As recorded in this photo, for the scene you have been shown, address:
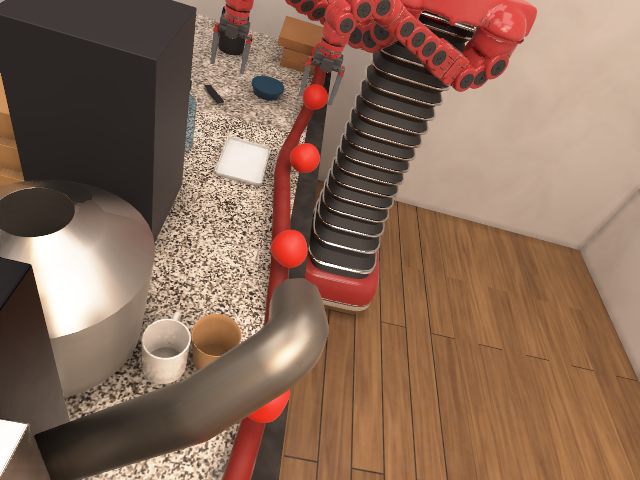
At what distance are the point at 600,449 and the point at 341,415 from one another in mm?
1312

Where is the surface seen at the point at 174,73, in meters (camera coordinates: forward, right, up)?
(0.852, -0.266, 0.304)

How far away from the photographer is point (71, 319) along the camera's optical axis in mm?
629

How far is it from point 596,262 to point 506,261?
0.677m

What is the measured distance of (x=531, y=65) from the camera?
8.177 ft

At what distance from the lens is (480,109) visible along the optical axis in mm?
2689

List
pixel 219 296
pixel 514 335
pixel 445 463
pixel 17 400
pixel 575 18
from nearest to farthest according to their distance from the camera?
pixel 17 400 < pixel 219 296 < pixel 445 463 < pixel 575 18 < pixel 514 335

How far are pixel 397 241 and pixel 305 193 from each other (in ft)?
5.529

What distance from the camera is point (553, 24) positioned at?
2342mm

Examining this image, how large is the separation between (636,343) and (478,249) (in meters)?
1.029

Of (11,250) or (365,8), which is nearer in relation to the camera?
(11,250)

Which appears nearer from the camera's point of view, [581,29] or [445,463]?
[445,463]

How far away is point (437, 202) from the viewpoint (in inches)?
125.35

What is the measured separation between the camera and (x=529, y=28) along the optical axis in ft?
4.998

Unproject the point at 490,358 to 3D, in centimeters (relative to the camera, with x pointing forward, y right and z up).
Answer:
(246.5, 90.1, -62.6)

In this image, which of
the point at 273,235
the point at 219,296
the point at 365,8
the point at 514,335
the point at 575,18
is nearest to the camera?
the point at 219,296

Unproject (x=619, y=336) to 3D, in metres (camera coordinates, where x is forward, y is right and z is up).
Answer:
(2.852, 1.830, -0.590)

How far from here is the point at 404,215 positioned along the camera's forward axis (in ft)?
10.216

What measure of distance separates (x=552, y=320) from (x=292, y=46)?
2.188 m

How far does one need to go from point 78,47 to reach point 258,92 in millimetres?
906

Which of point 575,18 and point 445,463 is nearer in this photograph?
point 445,463

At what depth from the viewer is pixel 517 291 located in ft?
9.494

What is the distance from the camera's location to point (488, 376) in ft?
7.809
